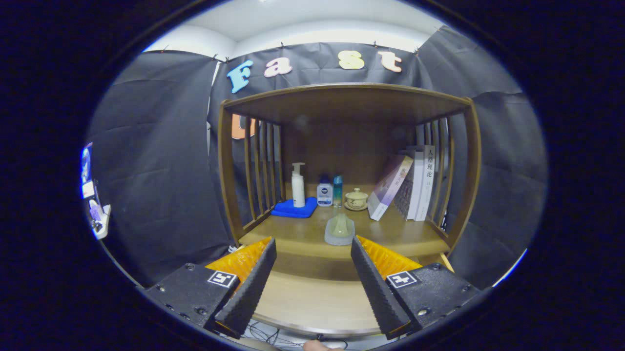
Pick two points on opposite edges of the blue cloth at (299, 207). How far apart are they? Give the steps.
Actual size ≈ 15.8 cm
Opposite edges: (272, 211), (316, 206)
Apparent size = sqrt((316 - 272)^2 + (211 - 206)^2) = 44 px
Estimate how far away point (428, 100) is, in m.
0.226
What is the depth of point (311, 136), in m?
0.591
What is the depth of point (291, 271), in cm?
25.5
